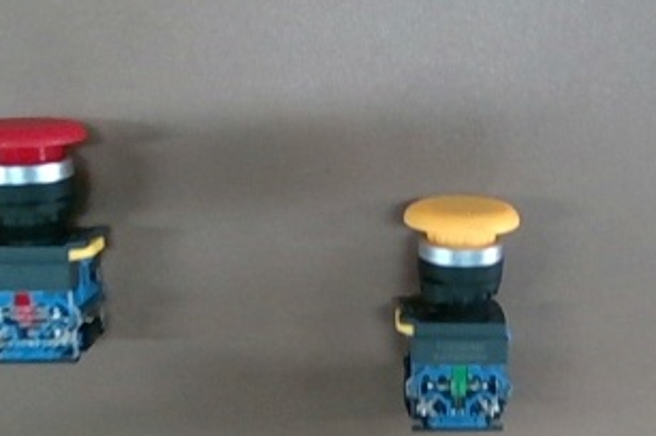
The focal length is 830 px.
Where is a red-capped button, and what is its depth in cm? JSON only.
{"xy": [5, 139], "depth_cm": 25.7}
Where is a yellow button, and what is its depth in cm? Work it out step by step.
Location: (456, 223)
Opposite edges: (404, 222), (518, 222)
Span in the image = 518 - 404 = 114 px
Real span ~ 3.9 cm
Distance from the camera = focal length * real span / span in the image = 830 * 3.9 / 114 = 28.4 cm
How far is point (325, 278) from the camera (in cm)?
30.2
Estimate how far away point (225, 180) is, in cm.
29.2
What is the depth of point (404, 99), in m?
0.291
